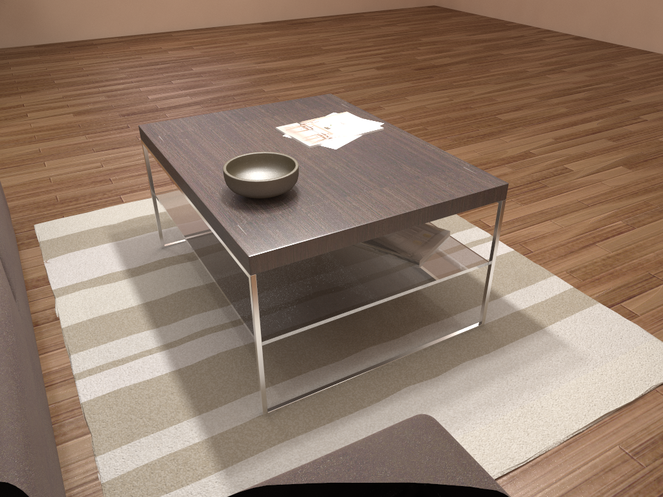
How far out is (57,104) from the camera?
14.1 ft

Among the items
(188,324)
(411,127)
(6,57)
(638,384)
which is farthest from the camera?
(6,57)

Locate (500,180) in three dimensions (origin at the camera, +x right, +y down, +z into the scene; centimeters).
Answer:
(52, -21, 177)

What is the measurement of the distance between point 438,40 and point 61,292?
17.1ft

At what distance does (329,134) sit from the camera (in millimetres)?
2102

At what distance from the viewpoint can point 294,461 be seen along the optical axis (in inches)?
60.7

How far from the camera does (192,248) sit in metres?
1.99

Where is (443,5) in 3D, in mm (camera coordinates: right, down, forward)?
(1594, -3469, 8193)

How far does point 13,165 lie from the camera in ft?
10.8

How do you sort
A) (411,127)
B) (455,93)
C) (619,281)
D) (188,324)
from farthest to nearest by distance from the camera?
(455,93)
(411,127)
(619,281)
(188,324)

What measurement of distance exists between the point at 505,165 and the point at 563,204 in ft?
1.73

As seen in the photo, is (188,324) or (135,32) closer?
(188,324)

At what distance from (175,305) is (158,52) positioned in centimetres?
442

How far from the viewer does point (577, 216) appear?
9.05 feet

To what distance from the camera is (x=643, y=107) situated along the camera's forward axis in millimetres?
4217

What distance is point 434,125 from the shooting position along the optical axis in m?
3.89

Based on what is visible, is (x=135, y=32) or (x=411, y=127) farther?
(x=135, y=32)

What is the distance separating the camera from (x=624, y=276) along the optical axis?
232cm

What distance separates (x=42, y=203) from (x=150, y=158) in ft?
2.30

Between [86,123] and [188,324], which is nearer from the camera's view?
[188,324]

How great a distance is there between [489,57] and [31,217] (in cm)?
444

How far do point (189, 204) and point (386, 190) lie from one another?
92cm

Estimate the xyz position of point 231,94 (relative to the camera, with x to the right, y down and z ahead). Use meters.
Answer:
(-0.79, -1.22, 4.53)
